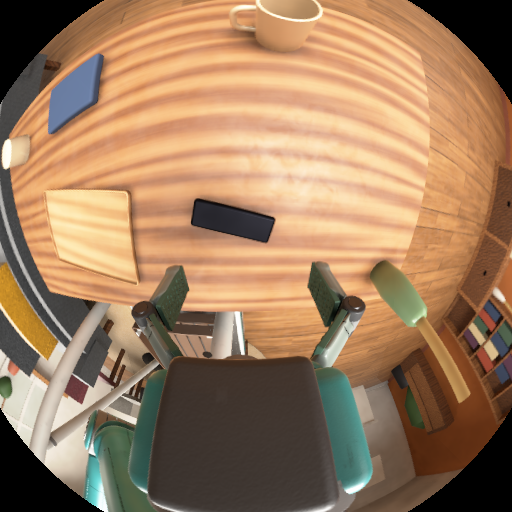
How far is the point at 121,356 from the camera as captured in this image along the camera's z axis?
1.34 meters

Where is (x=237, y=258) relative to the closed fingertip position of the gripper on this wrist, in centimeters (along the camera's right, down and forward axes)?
(-2.9, -1.1, 20.5)

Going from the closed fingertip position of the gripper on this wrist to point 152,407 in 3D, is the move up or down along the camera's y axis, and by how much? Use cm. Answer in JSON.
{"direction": "down", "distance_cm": 3.0}

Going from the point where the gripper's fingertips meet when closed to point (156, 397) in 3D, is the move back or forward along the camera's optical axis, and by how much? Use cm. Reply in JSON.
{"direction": "back", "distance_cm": 9.9}

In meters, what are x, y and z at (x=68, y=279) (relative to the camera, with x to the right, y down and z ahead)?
(-0.628, 0.079, 0.360)

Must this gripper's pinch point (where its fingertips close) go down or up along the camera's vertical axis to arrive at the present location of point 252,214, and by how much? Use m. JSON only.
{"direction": "up", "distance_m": 0.082}

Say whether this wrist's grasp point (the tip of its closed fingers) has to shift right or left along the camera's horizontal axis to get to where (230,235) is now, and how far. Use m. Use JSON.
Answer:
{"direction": "left", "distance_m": 0.039}

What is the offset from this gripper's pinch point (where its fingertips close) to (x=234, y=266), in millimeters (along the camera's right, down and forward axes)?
(-36, 5, 214)

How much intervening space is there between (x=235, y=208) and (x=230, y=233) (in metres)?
0.04

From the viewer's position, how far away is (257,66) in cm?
16.6

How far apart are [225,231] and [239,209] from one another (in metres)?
0.04

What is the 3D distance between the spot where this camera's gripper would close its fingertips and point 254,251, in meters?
0.20

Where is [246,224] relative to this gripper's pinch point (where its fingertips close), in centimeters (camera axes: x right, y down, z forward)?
(-0.9, -6.7, 15.6)

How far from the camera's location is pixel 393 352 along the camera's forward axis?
1.78 m

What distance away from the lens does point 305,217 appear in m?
0.30

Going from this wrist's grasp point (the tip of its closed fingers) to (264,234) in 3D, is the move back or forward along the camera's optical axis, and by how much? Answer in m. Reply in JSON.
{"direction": "forward", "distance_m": 0.166}

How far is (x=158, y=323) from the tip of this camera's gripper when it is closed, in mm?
74

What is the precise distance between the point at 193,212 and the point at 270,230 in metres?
0.13

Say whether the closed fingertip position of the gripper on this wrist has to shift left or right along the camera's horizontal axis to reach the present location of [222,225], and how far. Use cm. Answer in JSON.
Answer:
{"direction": "left", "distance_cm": 4.9}

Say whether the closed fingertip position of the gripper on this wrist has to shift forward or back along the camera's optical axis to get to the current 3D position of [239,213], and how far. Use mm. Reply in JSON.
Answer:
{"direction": "forward", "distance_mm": 146}
